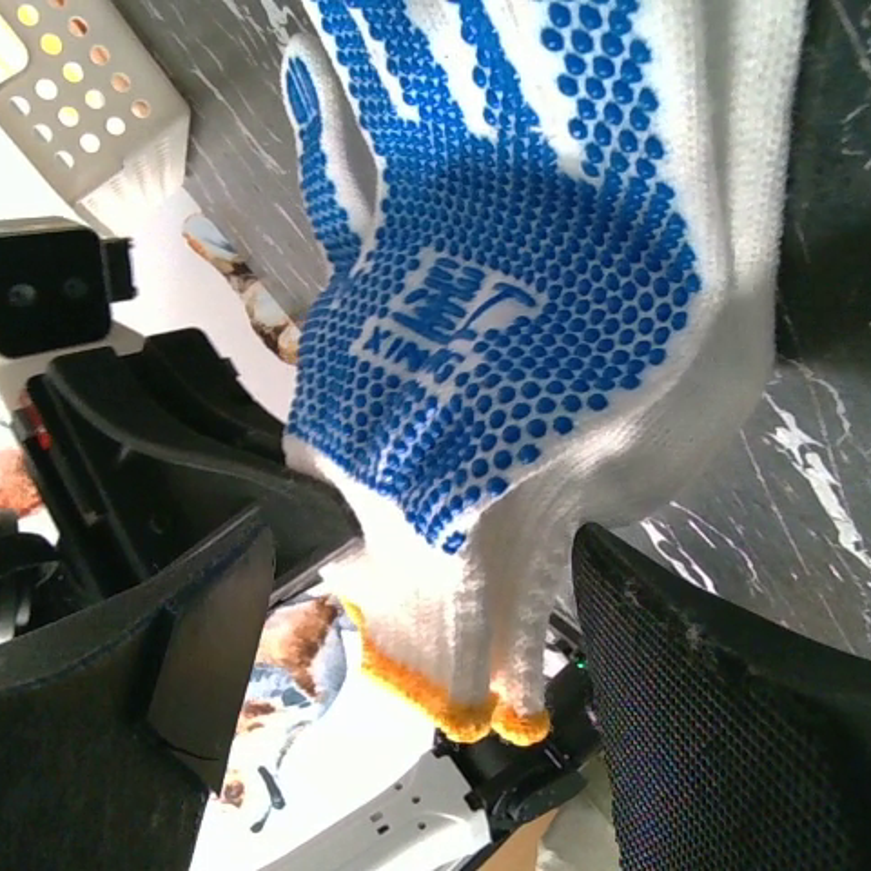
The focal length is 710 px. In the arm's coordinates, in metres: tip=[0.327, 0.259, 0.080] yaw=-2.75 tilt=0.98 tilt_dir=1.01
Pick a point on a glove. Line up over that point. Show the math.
Glove: pixel (536, 343)
Where the gripper would land: (423, 536)
Gap right in the picture ≈ -0.011 m (measured in the arm's xy plane; from this camera angle, the point appears right of the landing spot)
Gap up in the picture ≈ 0.036 m
Picture right, in the arm's axes = (cos(yaw), sin(yaw)) = (cos(-2.75), sin(-2.75)) = (-0.924, -0.382)
Picture up, in the arm's axes = (-sin(yaw), cos(yaw)) = (0.382, -0.924)
Move = gap right × picture right + gap up × picture up = -0.011 × (-0.924, -0.382) + 0.036 × (0.382, -0.924) = (0.024, -0.029) m
Target = tip + move = (0.327, 0.259) + (0.024, -0.029) = (0.351, 0.230) m
Length of the move = √(0.024² + (-0.029)²) = 0.038 m
Lined up before moving (within 0.02 m)? 0.038 ≥ 0.02, so no
